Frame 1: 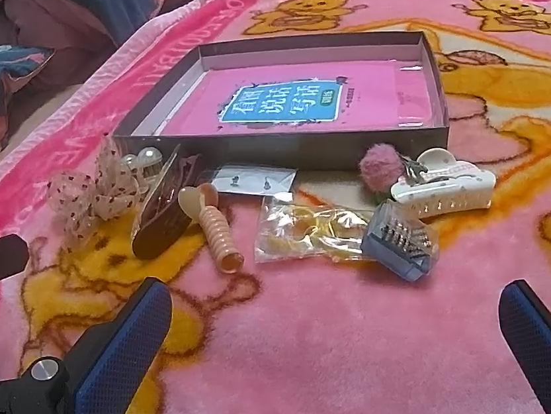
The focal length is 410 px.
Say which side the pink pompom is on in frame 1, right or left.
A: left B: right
B: right
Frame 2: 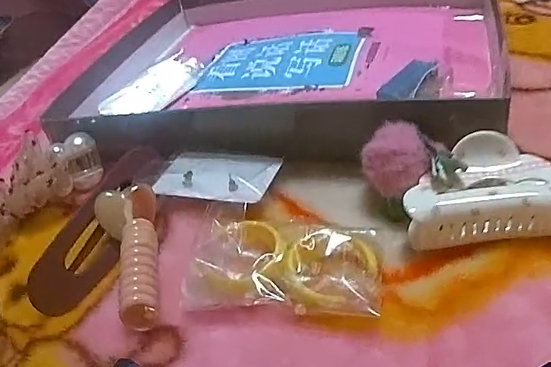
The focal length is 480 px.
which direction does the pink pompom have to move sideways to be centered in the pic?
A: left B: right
A: left
